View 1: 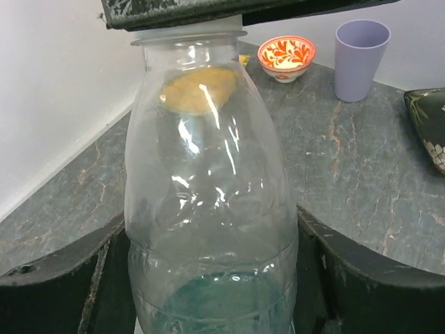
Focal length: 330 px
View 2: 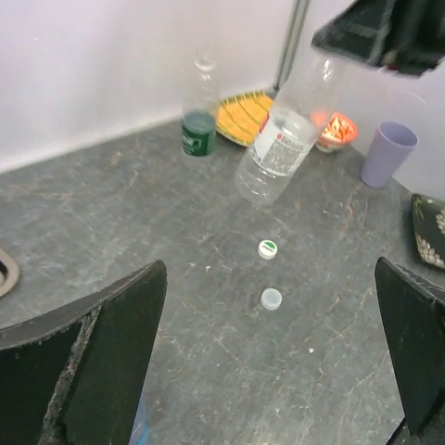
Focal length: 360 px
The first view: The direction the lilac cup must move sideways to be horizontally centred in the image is left.
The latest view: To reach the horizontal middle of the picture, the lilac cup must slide left.
